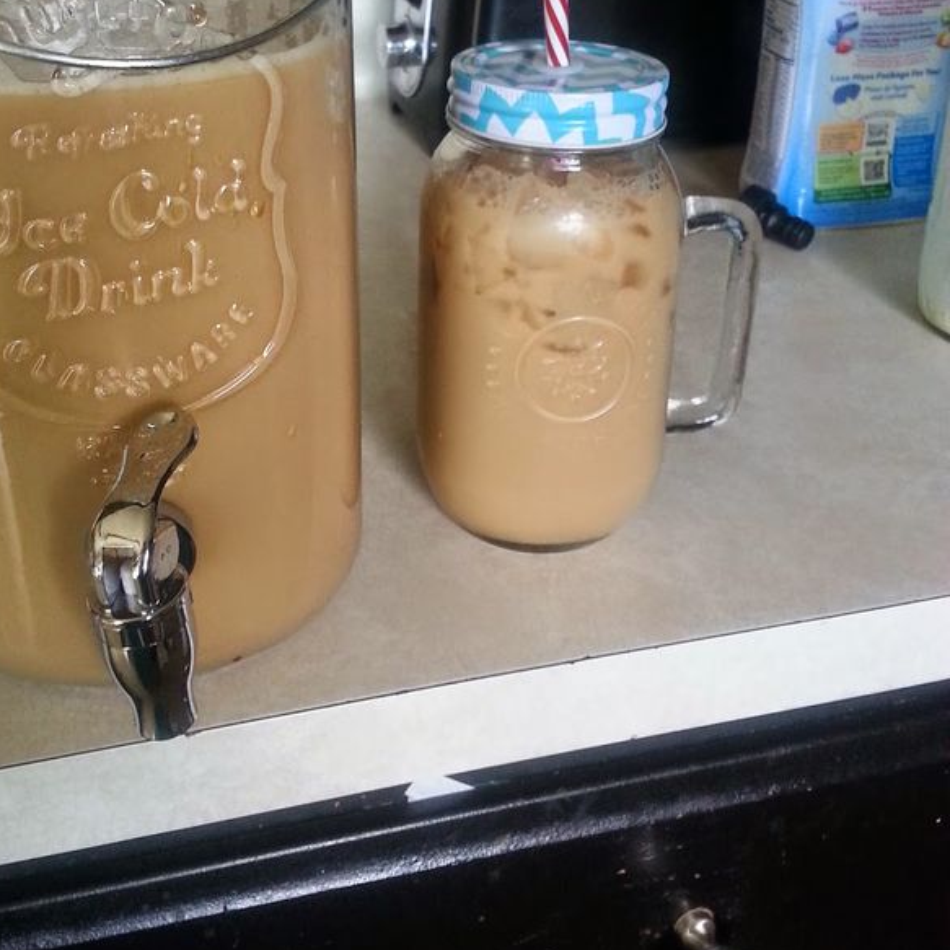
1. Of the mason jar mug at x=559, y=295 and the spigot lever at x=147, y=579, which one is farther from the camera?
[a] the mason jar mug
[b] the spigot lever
a
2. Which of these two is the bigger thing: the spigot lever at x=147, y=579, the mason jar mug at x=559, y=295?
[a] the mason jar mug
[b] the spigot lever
a
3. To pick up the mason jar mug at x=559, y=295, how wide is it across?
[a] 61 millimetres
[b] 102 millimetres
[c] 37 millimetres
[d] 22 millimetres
b
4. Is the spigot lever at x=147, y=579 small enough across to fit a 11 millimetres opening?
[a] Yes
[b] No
b
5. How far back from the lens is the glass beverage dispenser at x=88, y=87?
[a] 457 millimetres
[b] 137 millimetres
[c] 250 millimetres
a
